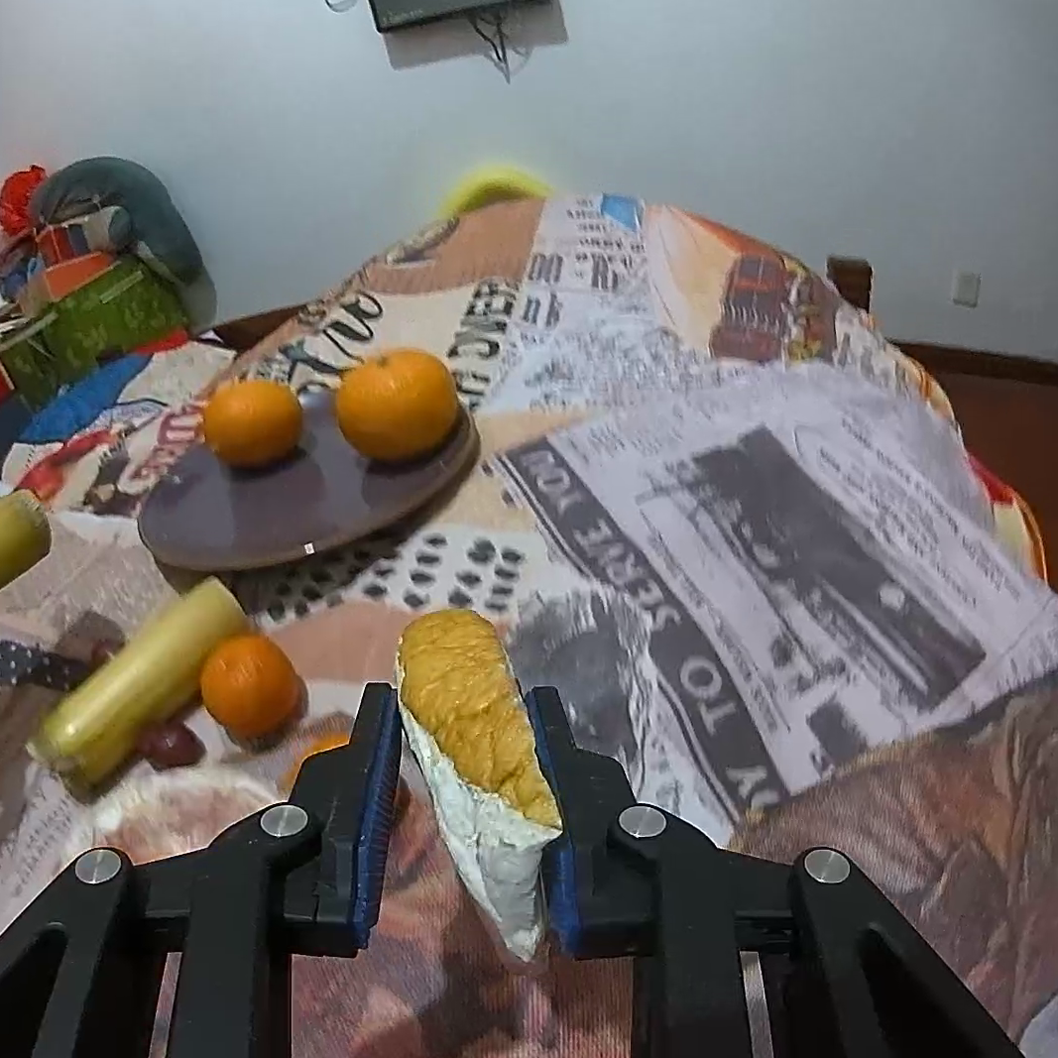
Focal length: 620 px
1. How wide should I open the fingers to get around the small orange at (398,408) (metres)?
approximately 0.064 metres
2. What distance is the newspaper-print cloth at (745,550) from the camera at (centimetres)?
approximately 24.5 centimetres
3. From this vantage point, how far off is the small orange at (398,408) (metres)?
approximately 0.306 metres
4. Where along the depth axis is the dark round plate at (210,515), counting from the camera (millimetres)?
approximately 329 millimetres
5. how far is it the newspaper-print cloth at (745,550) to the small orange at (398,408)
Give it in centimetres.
approximately 18.1 centimetres
